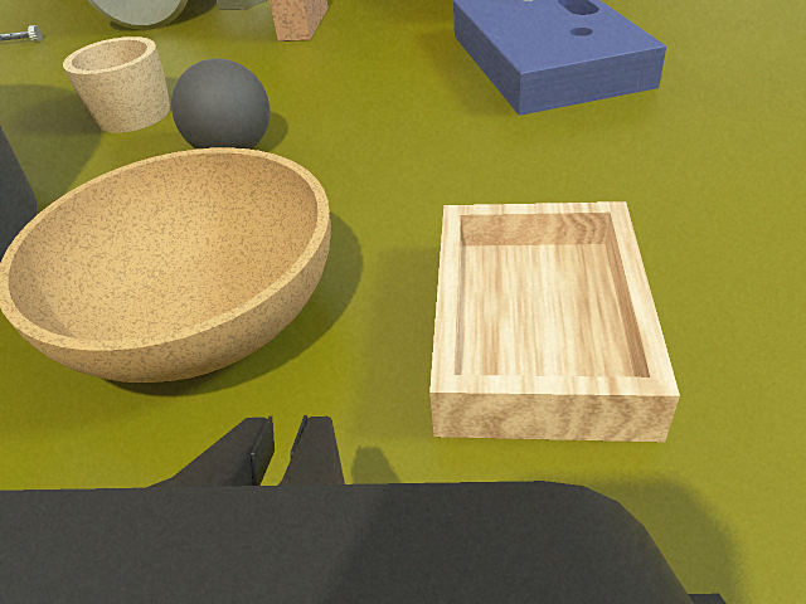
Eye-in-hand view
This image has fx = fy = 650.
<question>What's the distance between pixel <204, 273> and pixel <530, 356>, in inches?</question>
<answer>4 in</answer>
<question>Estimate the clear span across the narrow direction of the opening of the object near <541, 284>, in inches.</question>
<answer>2 in</answer>
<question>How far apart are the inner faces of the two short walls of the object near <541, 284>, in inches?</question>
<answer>3 in</answer>
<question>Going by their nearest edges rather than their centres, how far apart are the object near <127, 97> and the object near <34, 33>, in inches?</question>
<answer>5 in</answer>
